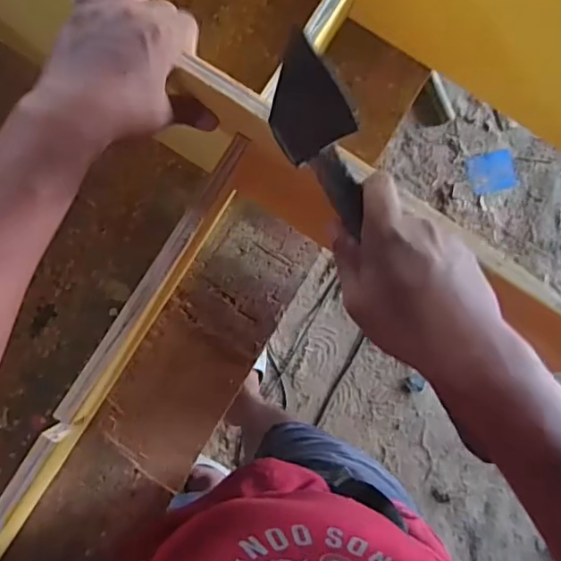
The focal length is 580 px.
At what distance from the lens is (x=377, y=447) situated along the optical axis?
5.201ft

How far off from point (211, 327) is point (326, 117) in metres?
0.366

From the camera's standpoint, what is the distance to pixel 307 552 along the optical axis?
378 millimetres

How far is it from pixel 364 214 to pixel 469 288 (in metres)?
0.084

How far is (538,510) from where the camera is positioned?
1.164 ft

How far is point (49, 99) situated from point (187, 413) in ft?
1.284

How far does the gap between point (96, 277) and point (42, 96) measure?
1.038ft

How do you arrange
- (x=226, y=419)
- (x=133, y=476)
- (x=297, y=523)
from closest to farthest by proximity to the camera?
(x=297, y=523) < (x=133, y=476) < (x=226, y=419)

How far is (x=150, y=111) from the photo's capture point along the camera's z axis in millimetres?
412

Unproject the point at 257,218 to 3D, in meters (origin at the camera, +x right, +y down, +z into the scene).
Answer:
(-0.033, -0.075, 0.692)

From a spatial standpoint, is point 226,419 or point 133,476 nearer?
point 133,476

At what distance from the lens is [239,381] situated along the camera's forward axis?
66.3cm

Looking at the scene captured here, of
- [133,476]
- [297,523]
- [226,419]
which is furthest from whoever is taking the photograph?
[226,419]

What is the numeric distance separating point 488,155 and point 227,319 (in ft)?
4.390

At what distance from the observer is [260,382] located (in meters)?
1.456

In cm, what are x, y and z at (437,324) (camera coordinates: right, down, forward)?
(9.4, 2.7, 36.3)

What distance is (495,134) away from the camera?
5.835 ft

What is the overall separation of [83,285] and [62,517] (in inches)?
10.00

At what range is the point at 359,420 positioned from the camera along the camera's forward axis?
1.585 meters

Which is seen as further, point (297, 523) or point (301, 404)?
point (301, 404)

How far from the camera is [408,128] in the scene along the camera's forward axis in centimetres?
171.6

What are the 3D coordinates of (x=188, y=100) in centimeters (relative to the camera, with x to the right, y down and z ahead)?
(-7.9, -14.8, 46.6)

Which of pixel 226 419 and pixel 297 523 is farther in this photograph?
pixel 226 419
